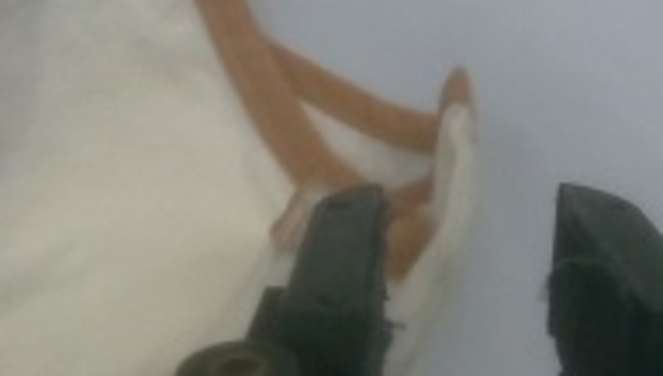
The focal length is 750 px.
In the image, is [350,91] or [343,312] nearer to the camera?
[343,312]

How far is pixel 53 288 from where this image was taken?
0.163 metres

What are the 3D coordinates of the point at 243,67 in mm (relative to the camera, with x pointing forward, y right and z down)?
(196, -22, -31)

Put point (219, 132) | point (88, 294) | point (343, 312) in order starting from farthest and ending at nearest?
point (219, 132) > point (88, 294) > point (343, 312)

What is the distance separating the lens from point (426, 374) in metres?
0.174

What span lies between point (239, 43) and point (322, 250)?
0.122m

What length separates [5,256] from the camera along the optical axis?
0.166 m

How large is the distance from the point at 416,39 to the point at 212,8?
0.184 feet

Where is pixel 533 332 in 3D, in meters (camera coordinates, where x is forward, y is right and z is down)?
(0.181, 0.050, 0.036)

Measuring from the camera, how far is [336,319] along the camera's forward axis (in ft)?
0.241

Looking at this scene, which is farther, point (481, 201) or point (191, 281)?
point (481, 201)

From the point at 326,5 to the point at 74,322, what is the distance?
10.9 cm

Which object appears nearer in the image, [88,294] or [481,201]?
[88,294]

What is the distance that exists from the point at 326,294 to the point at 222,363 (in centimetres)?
1.3

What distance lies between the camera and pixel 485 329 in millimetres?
180

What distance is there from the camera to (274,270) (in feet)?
0.564

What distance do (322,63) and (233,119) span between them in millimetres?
32

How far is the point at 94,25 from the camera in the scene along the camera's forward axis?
0.635 feet

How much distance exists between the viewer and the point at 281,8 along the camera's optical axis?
0.693 feet

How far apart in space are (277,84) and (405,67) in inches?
1.46

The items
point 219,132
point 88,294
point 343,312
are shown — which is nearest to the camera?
point 343,312

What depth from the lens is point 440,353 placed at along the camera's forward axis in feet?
0.580

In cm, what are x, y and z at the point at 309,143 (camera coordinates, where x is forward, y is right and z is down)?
(18.9, -0.5, -1.1)
